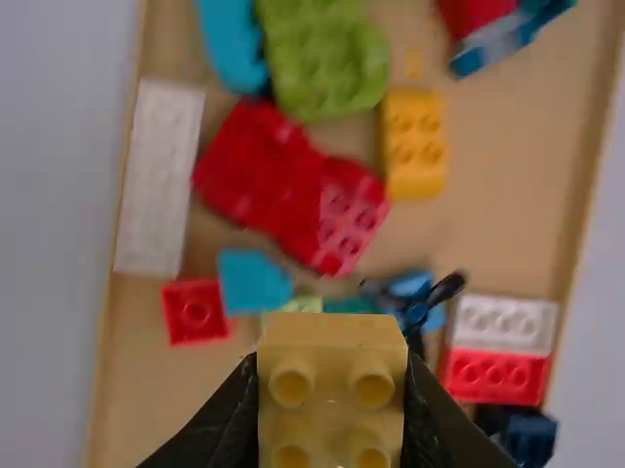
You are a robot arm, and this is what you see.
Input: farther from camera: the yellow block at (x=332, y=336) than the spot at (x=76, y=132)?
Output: no
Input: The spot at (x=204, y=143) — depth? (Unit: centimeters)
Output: 20.3
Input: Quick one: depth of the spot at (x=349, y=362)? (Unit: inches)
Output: 3.2
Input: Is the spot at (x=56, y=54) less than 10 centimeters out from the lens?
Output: no
